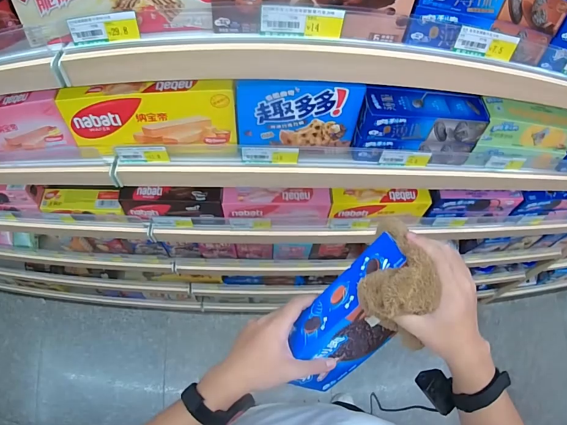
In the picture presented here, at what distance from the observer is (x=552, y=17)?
0.965 ft

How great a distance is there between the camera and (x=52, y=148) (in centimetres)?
49.8

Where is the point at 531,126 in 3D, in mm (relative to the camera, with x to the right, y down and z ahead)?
(391, -131, 491)

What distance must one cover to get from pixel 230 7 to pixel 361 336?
1.224 ft

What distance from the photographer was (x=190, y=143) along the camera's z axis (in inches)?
20.68

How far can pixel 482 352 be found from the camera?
0.345 meters

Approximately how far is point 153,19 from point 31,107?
0.819 ft

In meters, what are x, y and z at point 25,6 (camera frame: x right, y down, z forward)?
(-0.278, -0.212, 0.286)

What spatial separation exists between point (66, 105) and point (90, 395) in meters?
1.203

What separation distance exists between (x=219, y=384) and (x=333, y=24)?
38.6cm

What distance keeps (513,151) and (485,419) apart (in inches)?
16.33

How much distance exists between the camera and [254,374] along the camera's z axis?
1.240 feet

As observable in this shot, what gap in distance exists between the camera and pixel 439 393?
378 mm

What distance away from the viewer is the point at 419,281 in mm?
315

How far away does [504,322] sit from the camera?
1502mm

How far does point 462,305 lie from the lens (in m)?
0.342

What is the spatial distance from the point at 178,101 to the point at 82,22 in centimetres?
17.2

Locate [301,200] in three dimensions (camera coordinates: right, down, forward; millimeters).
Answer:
(33, -21, 676)
